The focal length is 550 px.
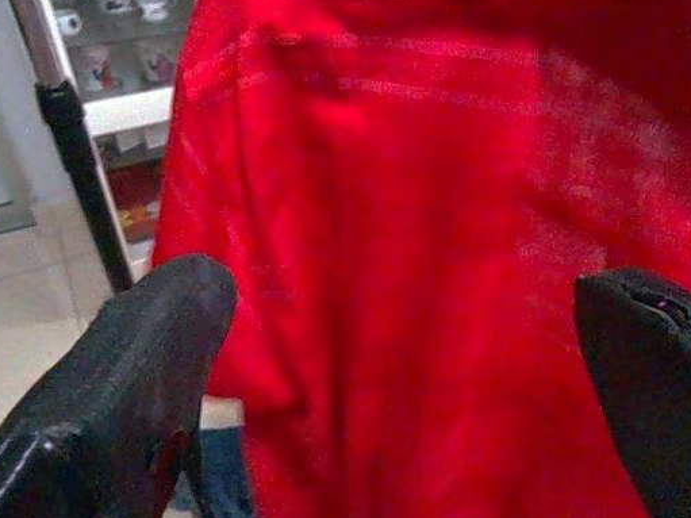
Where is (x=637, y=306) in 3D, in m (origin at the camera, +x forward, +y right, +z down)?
(0.080, 0.043, 0.007)

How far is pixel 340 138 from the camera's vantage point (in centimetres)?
22.4

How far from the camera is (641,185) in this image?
18.6 cm

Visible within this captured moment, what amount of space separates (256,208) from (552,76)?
0.129 m

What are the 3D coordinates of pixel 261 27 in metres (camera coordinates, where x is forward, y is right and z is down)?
(0.212, -0.033, -0.090)

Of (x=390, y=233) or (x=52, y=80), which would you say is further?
(x=52, y=80)

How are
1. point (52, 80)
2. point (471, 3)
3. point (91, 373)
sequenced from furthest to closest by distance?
point (52, 80), point (471, 3), point (91, 373)

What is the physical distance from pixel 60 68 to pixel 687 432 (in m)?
0.443

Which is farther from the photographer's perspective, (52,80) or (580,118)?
(52,80)

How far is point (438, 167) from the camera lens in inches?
8.52

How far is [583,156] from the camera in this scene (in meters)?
0.196

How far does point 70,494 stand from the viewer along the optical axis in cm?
5.9

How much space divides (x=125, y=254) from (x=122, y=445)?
0.498 metres

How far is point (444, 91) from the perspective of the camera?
0.678ft

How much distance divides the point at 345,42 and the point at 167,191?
105 millimetres

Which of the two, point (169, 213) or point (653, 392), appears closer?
point (653, 392)

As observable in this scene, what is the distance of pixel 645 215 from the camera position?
18.6cm

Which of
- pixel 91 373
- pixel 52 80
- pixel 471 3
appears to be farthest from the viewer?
pixel 52 80

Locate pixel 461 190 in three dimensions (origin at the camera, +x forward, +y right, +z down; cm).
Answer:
(21.6, 4.6, -2.7)

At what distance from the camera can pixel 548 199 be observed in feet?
0.676

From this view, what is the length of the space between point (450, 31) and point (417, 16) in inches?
0.54

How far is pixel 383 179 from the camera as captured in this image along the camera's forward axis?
0.224 metres

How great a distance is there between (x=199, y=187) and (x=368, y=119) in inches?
3.19
